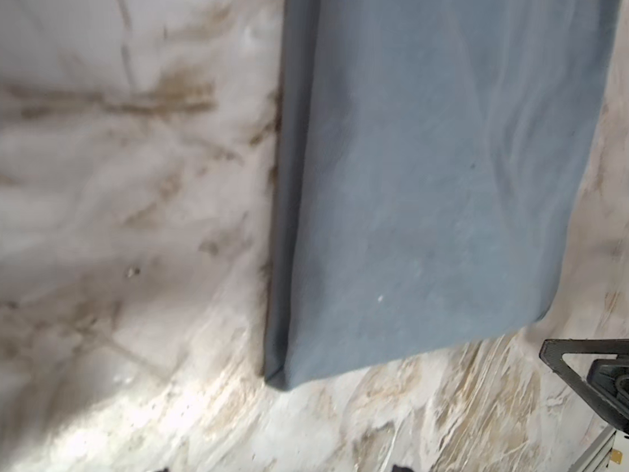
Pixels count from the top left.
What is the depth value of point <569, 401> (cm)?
42.9
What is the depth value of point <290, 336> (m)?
0.141
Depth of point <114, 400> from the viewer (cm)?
10.6
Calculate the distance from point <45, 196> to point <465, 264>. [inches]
7.1
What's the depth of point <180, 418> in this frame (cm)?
12.1
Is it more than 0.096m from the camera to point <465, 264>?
yes
